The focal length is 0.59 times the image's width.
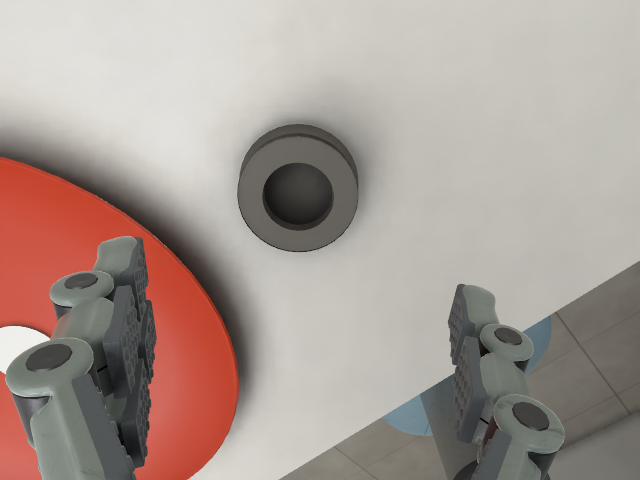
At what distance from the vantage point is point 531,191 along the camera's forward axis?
0.832 feet

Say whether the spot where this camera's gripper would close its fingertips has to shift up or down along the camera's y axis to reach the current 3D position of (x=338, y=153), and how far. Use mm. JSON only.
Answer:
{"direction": "up", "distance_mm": 70}

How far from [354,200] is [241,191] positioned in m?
0.065

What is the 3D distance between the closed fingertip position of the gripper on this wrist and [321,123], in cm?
12.7

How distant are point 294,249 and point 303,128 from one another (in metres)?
0.072

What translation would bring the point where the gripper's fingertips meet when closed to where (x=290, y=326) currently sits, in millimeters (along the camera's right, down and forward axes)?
(-17, 45, 151)

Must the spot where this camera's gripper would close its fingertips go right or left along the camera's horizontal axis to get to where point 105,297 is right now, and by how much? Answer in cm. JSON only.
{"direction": "left", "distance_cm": 5.2}

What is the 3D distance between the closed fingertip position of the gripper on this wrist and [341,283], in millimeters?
138

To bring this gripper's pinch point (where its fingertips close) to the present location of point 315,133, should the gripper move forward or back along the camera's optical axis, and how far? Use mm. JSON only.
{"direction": "forward", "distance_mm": 76}

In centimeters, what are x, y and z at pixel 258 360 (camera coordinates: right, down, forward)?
(-5.0, 9.7, 30.9)

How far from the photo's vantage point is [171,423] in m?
0.322

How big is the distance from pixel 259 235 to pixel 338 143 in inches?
2.85

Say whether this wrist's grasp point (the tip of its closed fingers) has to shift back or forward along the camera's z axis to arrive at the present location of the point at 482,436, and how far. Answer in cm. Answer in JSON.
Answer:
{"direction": "back", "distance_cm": 4.3}

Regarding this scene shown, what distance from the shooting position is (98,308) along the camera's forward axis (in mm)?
95

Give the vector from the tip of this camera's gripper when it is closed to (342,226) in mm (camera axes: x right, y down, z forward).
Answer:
(19, -30, 86)

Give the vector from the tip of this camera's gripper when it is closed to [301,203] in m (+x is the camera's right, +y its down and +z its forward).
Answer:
(-0.006, -0.046, 0.103)

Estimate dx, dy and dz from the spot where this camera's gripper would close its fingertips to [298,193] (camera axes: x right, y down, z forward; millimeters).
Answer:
(-8, -52, 101)

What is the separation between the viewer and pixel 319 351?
307 mm

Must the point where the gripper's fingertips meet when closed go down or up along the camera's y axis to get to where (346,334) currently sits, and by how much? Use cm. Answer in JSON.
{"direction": "down", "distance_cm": 5.2}

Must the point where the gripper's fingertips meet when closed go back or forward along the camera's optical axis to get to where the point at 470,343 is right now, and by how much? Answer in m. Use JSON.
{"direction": "back", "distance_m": 0.031}
